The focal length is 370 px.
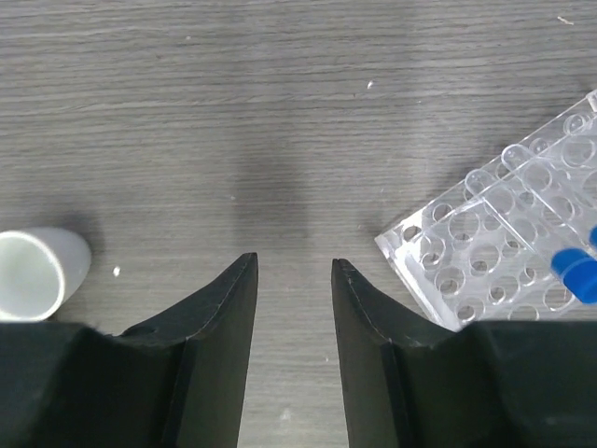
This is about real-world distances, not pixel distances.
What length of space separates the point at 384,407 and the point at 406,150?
0.493 ft

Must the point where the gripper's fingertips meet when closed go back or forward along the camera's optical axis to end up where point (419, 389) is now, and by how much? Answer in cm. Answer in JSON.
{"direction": "back", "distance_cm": 9.7}

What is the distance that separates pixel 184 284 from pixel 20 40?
149mm

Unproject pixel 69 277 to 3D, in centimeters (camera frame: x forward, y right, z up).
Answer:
(17.7, -11.2, -2.6)

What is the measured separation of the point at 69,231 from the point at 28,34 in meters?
0.102

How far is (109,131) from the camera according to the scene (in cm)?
19.1

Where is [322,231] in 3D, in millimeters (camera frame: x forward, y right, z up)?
(201, 12, -4)

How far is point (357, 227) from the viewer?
0.656ft

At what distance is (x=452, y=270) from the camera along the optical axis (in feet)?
0.671

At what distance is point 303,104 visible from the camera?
18.5cm

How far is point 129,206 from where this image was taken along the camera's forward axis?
20.1cm

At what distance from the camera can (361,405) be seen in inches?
3.24

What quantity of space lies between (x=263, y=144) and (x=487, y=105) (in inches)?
4.54

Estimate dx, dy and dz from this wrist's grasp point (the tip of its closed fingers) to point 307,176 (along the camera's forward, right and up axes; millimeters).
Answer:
(45, 7, 43)

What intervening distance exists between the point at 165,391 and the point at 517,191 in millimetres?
198

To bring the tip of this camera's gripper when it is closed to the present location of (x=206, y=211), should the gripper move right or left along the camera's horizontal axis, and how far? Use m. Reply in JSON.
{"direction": "left", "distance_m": 0.048}

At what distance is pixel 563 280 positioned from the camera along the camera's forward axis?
4.78 inches

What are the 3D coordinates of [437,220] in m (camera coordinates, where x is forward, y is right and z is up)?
(0.198, 0.074, 0.002)

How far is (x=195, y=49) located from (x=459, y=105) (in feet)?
0.444

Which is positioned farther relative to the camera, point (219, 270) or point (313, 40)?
point (219, 270)

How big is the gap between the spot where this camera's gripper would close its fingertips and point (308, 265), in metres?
0.058

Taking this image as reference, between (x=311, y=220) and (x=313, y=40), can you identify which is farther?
(x=311, y=220)

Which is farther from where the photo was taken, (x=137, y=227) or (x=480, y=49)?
(x=137, y=227)

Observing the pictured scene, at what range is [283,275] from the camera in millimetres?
208

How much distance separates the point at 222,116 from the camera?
18.8 centimetres
